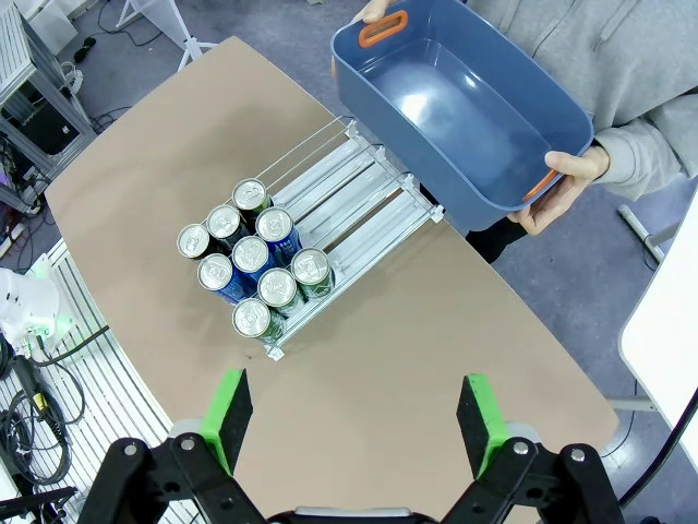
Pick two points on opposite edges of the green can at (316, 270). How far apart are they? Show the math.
Physical size ≈ 4.9 cm
Edges: (296, 281), (329, 264)
Apparent size = √((329 - 296)² + (281 - 264)²) = 37 px
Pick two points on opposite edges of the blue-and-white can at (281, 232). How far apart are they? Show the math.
Physical size ≈ 4.5 cm
Edges: (268, 244), (293, 223)
Apparent size = √((293 - 268)² + (244 - 223)²) = 33 px
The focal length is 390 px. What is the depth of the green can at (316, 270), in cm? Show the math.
Distance from the camera = focal length · physical size / apparent size = 390 · 4.9 / 37 = 51.6 cm
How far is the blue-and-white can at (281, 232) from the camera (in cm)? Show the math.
Distance from the camera = focal length · physical size / apparent size = 390 · 4.5 / 33 = 53.2 cm
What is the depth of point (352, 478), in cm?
57.9
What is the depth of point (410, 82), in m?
0.497
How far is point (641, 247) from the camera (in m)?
1.626
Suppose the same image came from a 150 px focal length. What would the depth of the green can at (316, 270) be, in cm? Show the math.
Distance from the camera = focal length · physical size / apparent size = 150 · 4.9 / 37 = 19.9 cm
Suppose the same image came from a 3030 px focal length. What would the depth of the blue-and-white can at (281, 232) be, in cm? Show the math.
Distance from the camera = focal length · physical size / apparent size = 3030 · 4.5 / 33 = 413.2 cm
